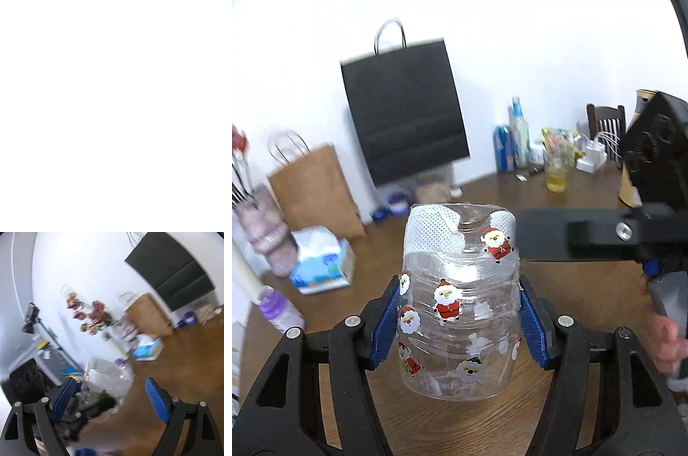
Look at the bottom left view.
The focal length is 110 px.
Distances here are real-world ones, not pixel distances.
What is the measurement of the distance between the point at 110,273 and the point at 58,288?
2.322 ft

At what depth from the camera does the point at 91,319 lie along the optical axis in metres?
0.624

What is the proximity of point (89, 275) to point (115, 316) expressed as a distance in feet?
1.252

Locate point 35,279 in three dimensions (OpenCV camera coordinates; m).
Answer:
(-1.179, -1.031, 1.084)

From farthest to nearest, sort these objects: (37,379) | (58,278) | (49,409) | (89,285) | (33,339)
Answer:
(33,339)
(58,278)
(89,285)
(37,379)
(49,409)

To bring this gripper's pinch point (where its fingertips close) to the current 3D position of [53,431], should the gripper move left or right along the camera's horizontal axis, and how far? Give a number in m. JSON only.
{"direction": "left", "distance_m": 0.033}

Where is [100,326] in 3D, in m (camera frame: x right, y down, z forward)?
(-0.082, -0.122, 0.735)

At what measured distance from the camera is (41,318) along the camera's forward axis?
186.1 cm

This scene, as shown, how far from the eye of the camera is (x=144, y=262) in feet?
1.073

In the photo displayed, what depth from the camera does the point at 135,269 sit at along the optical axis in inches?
14.91

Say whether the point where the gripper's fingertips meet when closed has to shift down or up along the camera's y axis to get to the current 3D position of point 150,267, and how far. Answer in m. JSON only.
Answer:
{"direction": "up", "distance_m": 0.360}

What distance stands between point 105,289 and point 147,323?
1.214 feet

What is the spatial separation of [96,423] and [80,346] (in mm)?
1297

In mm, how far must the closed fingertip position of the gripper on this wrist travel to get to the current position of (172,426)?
94

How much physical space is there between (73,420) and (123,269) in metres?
0.673

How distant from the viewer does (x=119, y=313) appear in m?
0.746

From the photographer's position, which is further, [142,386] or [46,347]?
[46,347]

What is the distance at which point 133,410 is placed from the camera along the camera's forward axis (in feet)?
0.969

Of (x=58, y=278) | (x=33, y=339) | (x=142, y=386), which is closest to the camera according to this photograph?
(x=142, y=386)

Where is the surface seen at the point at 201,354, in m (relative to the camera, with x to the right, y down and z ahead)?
(0.289, 0.029, 0.250)

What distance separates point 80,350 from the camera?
5.397 feet

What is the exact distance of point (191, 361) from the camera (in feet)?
0.876

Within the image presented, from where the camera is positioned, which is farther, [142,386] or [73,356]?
[73,356]

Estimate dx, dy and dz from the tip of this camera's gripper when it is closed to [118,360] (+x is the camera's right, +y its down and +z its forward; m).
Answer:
(0.031, 0.040, 0.392)

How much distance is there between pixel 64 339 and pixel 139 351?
1593mm

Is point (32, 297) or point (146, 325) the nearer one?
point (146, 325)

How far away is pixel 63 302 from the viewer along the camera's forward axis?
1.057 metres
